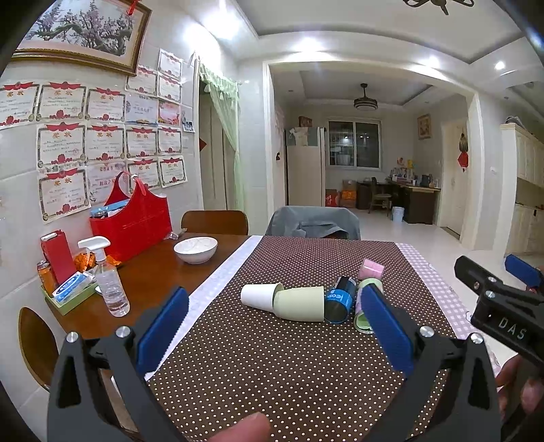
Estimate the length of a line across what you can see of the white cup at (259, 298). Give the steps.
Actual size ≈ 5.8 cm
Edge pixels: (257, 308), (264, 283)
Apparent size = √((264 − 257)² + (308 − 283)²) = 26 px
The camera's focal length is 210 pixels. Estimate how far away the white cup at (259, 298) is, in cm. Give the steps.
Depth = focal length × actual size ÷ apparent size = 210 × 5.8 ÷ 26 = 46.8 cm
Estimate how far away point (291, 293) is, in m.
0.425
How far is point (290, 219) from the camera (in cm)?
116.7
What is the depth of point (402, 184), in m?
3.725
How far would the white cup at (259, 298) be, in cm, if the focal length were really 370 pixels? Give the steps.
Depth = focal length × actual size ÷ apparent size = 370 × 5.8 ÷ 26 = 82.5 cm
